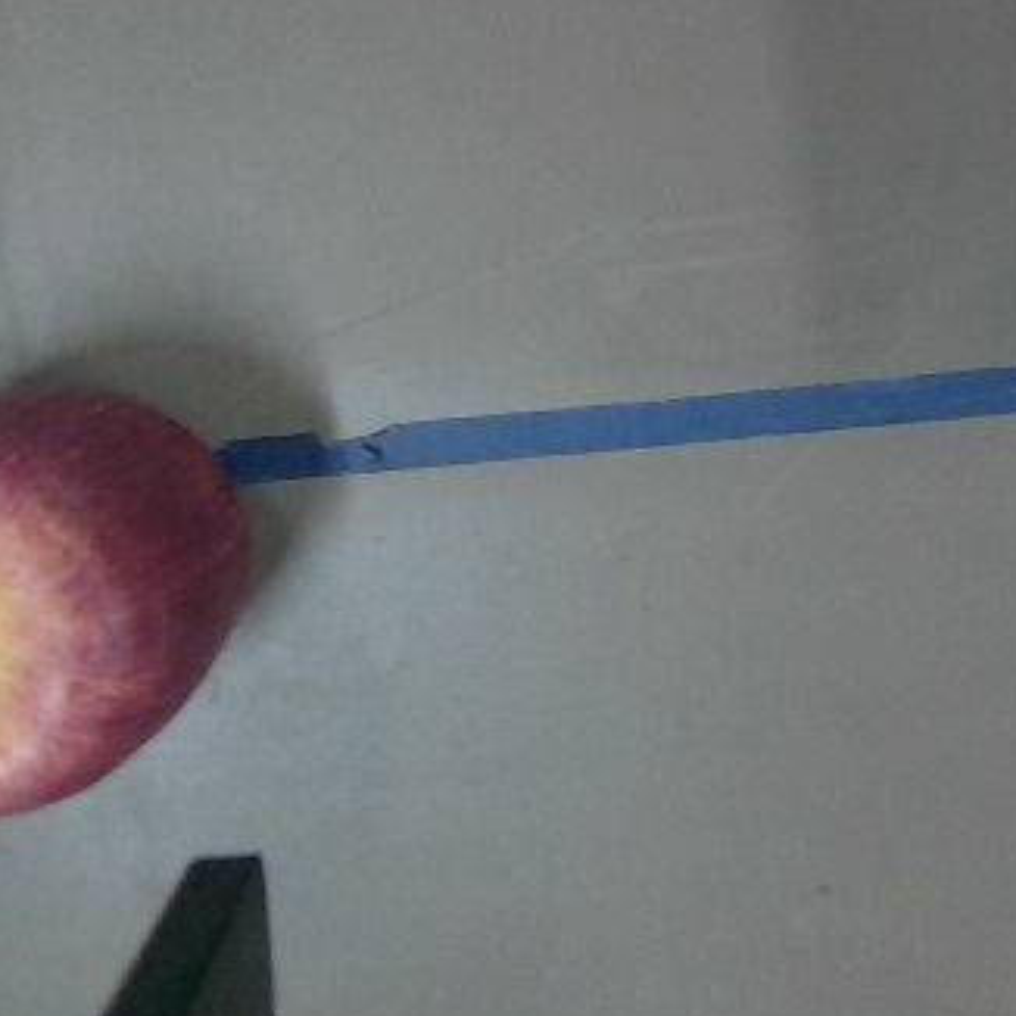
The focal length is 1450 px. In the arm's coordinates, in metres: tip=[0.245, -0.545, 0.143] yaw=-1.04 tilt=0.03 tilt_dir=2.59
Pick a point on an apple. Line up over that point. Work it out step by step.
Apple: pixel (14, 593)
Where the gripper would land: (667, 548)
Gap right in the image ≈ -0.112 m
Gap up in the image ≈ 0.010 m, after correcting for the viewing angle (in raw pixels, the point is below the landing spot)
Image right, in the arm's axes = (cos(yaw), sin(yaw)) = (cos(-1.04), sin(-1.04)) = (0.506, -0.862)
Image up, in the arm's axes = (-sin(yaw), cos(yaw)) = (0.862, 0.506)
Move = gap right × image right + gap up × image up = -0.112 × (0.506, -0.862) + 0.010 × (0.862, 0.506) = (-0.048, 0.102) m
New position = tip + move = (0.245, -0.545) + (-0.048, 0.102) = (0.197, -0.443) m
Distance to move = √((-0.048)² + 0.102²) = 0.113 m
Lined up already (within 0.02 m)? 0.113 ≥ 0.02, so no
